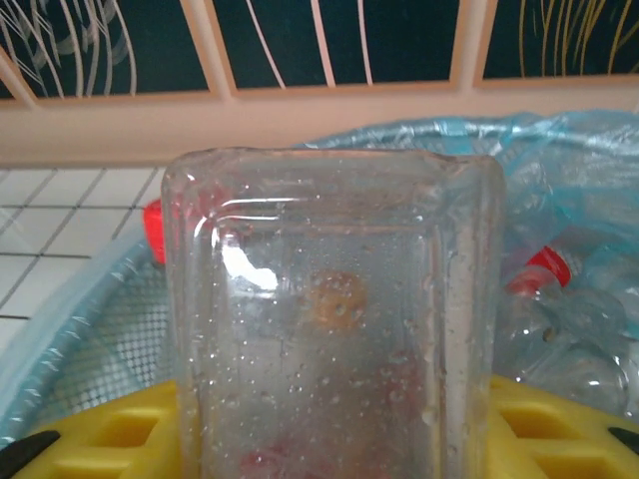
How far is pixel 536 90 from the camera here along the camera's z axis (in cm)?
53.1

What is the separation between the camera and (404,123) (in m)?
0.182

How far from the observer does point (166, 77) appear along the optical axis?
0.590m

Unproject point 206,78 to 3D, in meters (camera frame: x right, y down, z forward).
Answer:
(-0.168, -0.246, 0.583)

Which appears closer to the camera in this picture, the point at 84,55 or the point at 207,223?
the point at 207,223

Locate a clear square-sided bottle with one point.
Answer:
(334, 299)

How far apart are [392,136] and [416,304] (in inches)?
5.20

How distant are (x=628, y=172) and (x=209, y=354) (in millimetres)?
162

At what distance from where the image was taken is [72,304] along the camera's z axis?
0.126m

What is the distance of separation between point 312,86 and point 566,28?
0.327 m

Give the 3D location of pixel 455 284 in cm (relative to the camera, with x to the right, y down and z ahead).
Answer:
(2.2, 0.7, 6.3)

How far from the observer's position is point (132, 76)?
59.6 centimetres

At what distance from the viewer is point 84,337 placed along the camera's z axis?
12.3 centimetres

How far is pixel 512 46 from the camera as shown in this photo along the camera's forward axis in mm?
495

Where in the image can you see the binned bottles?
[546,274]

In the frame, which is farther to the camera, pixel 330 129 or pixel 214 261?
pixel 330 129

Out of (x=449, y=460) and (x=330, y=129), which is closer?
(x=449, y=460)

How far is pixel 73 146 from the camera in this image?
71.5cm

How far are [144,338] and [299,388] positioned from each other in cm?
9.7
